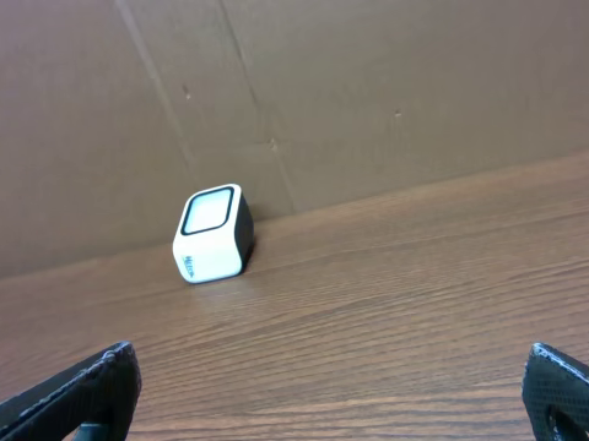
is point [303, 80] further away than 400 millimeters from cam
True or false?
true
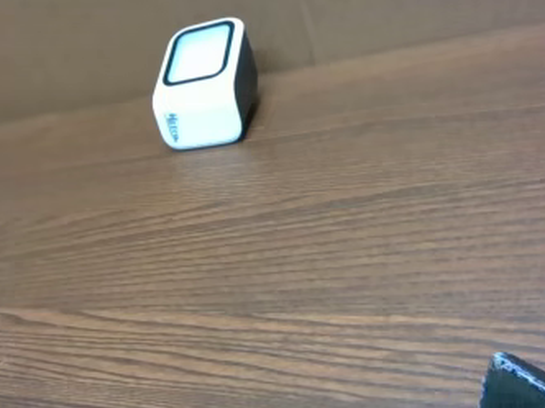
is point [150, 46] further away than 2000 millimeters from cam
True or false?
false
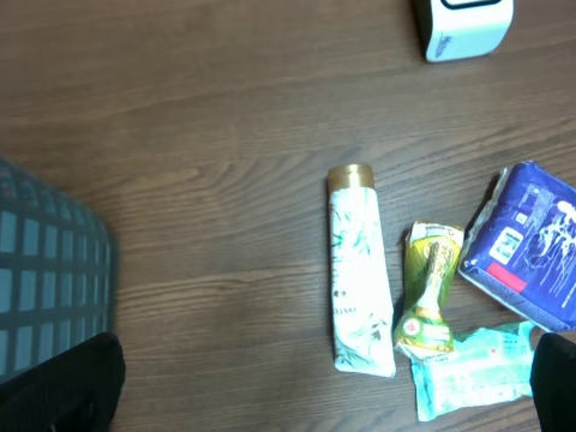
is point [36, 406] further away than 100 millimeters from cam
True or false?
false
